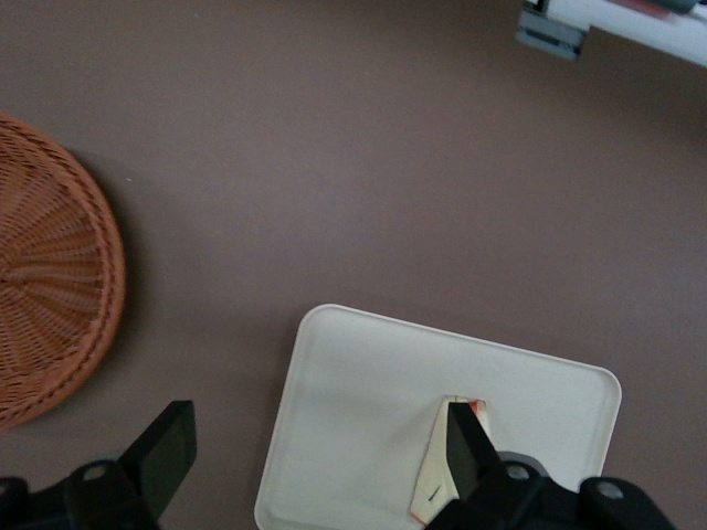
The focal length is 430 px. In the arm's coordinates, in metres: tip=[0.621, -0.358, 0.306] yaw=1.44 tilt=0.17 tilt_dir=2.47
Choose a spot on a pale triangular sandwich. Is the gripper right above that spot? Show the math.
Pale triangular sandwich: pixel (435, 476)
Where the gripper would land: (319, 314)
Error right in the image ≈ 0.125 m
Error up in the image ≈ -0.182 m
Image right, in the arm's axes = (cos(yaw), sin(yaw)) = (cos(1.44), sin(1.44)) = (0.130, 0.991)
Image up, in the arm's axes = (-sin(yaw), cos(yaw)) = (-0.991, 0.130)
Move = error right × image right + error up × image up = 0.125 × (0.130, 0.991) + (-0.182) × (-0.991, 0.130) = (0.197, 0.100) m
New position = tip + move = (0.621, -0.358) + (0.197, 0.100) = (0.818, -0.258) m
Length of the move = √(0.197² + 0.100²) = 0.221 m
Lined up (within 0.02 m)? 0.221 ≥ 0.02, so no
